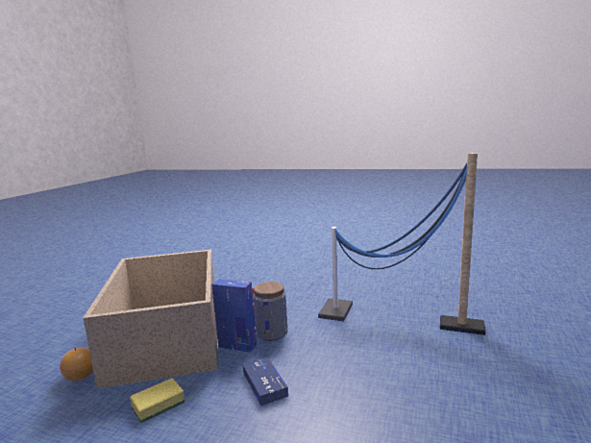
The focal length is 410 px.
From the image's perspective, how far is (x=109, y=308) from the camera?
3.278 ft

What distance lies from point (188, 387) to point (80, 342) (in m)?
0.40

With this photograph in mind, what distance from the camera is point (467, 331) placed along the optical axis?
3.388ft

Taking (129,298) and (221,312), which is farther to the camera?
(129,298)

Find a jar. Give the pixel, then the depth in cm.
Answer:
[270,310], 101.8 cm

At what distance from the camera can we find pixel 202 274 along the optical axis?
1.26 meters

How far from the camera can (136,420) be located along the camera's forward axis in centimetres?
79.0

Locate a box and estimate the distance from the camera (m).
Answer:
(234, 314), 0.984 m

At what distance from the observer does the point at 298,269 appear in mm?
1523

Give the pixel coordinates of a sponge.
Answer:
[157, 400]

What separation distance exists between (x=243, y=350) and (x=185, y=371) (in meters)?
0.15

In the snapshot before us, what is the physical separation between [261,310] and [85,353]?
1.340ft

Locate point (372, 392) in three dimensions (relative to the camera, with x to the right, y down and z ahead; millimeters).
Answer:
(158, 351, 834)

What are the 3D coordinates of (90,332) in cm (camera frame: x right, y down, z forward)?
(-43.0, 23.2, 85.9)

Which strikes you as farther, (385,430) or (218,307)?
(218,307)

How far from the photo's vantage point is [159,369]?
0.91m

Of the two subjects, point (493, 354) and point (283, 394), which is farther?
point (493, 354)

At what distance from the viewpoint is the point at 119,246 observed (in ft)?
6.31

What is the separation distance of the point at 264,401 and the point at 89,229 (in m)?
1.84

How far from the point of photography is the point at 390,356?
3.134 ft
